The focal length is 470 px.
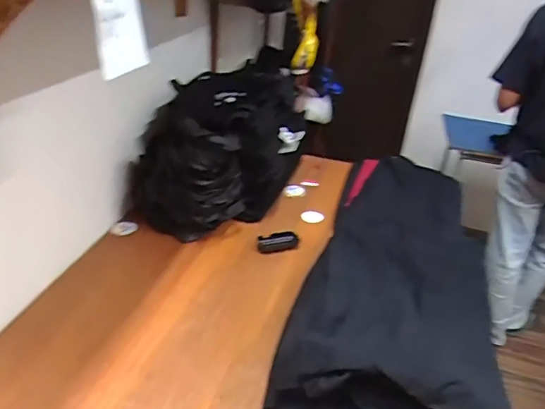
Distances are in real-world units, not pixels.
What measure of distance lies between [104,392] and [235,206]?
0.525m

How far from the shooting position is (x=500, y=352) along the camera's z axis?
2.026m

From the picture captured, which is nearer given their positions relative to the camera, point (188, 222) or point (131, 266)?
point (131, 266)

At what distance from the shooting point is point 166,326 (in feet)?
3.068

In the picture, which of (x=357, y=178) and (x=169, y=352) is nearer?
(x=169, y=352)

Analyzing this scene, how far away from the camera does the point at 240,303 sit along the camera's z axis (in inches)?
39.48

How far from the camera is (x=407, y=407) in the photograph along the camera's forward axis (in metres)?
0.671

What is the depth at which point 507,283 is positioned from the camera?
1926 mm

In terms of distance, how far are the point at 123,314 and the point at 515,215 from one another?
146.2cm

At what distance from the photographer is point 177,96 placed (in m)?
1.367

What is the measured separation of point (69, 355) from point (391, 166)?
3.583 ft

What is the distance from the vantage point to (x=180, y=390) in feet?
2.682

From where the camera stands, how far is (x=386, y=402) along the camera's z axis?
67.6 cm

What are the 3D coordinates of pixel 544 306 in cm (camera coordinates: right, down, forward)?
(131.7, 49.3, 228.2)

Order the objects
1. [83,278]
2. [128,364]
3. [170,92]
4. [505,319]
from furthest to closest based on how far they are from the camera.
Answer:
[505,319], [170,92], [83,278], [128,364]

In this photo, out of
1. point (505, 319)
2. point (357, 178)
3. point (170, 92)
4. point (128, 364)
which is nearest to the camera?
point (128, 364)

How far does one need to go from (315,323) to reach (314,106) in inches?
56.41

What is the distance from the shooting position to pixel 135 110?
3.973 ft

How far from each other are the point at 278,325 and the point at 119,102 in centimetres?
65.3

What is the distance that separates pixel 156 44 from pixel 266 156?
460mm

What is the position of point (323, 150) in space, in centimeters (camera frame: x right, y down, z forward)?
(28.7, -30.1, 263.6)

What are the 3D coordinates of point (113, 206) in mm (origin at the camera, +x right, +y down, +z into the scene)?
(-404, 4, 1196)

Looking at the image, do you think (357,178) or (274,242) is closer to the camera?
(274,242)
